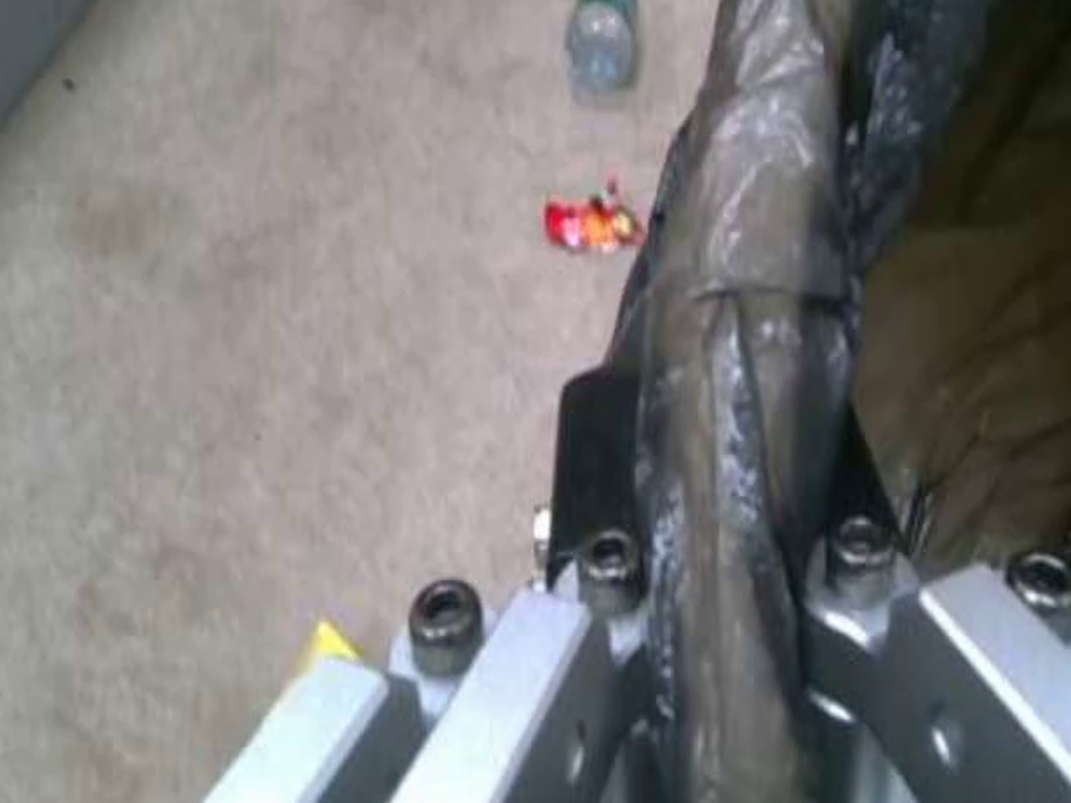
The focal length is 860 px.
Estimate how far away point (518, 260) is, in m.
0.709
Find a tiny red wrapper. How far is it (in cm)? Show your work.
Location: (594, 218)
Opposite edges: (544, 231), (632, 210)
Apparent size = √((632 − 544)² + (231 − 210)²) = 90 px
Actual size ≈ 7.7 cm
Depth = focal length × actual size ÷ apparent size = 860 × 7.7 ÷ 90 = 73.6 cm
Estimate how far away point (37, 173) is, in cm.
71.4
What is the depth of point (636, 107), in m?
0.834
